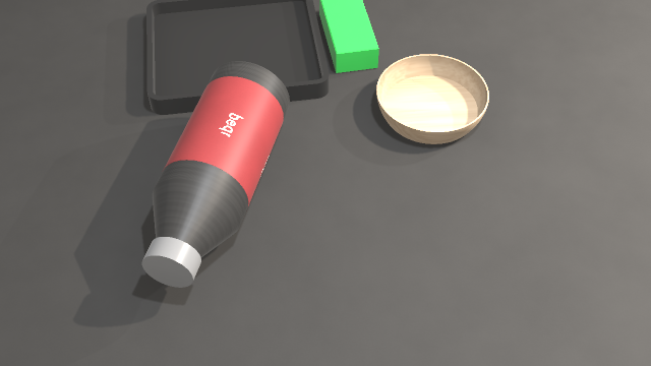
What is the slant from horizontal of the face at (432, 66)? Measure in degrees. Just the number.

72

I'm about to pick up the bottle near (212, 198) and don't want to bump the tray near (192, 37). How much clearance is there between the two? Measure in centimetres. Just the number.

0.6

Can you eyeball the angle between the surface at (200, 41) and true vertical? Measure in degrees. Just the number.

90

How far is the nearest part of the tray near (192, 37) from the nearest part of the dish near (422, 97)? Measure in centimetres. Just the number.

3.5

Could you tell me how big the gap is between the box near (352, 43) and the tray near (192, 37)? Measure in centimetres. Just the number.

0.5

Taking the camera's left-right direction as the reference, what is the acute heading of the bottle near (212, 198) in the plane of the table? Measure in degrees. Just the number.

75

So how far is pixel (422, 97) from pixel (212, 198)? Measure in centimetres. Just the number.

19.0

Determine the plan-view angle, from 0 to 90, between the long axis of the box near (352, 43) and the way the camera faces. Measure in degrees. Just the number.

10

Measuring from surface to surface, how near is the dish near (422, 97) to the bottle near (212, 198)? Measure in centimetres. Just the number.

6.1

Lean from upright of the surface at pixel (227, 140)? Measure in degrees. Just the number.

69

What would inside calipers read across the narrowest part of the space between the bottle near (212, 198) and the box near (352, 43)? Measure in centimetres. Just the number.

6.4

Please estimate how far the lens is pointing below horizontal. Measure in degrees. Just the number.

50

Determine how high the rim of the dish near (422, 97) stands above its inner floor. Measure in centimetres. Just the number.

1.6

